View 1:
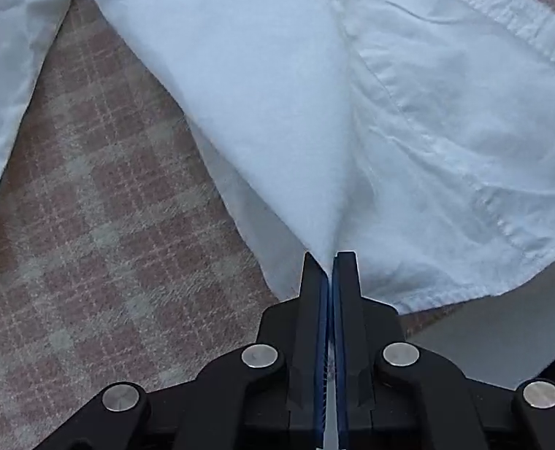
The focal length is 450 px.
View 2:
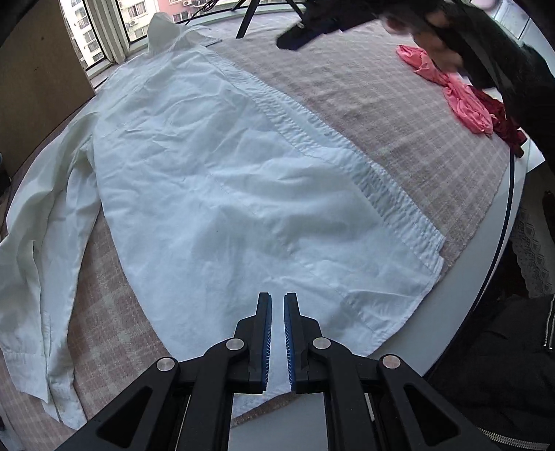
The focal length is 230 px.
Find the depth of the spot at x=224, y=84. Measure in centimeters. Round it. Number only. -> 25
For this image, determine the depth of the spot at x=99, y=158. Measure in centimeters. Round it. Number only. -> 19
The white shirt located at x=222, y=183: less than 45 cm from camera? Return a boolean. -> true
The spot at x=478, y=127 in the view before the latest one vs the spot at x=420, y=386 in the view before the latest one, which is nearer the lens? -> spot at x=420, y=386 in the view before the latest one
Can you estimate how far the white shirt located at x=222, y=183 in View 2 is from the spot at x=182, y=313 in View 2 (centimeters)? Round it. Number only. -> 11
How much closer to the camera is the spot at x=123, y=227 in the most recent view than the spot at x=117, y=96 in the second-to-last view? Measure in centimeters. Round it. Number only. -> 6
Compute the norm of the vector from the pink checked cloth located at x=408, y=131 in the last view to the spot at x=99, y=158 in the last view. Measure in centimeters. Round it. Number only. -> 38
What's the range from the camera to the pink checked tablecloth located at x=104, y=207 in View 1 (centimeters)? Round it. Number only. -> 22
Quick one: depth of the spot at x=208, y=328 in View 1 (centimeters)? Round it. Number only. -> 21
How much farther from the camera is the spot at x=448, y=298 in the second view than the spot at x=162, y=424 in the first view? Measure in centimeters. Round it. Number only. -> 9
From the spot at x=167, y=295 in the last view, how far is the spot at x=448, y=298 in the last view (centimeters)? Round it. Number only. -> 26
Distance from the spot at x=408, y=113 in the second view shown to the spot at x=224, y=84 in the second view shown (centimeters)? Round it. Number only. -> 27
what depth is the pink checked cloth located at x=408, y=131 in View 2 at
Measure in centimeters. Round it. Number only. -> 25
